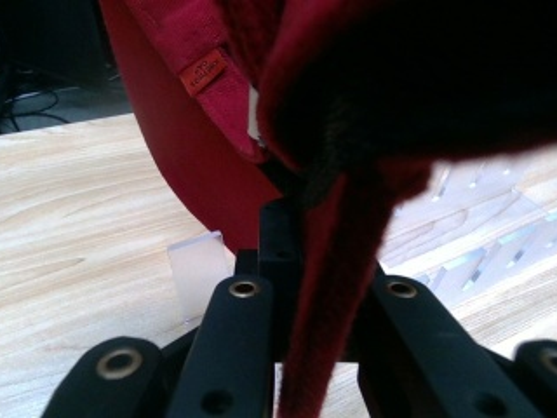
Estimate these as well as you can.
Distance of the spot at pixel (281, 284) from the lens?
roughly 8.2 centimeters

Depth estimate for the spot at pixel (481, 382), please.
roughly 5.3 centimeters

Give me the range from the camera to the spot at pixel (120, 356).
roughly 5.8 centimeters

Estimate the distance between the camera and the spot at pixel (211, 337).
roughly 6.0 centimeters

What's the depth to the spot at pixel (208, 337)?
roughly 6.0 centimeters

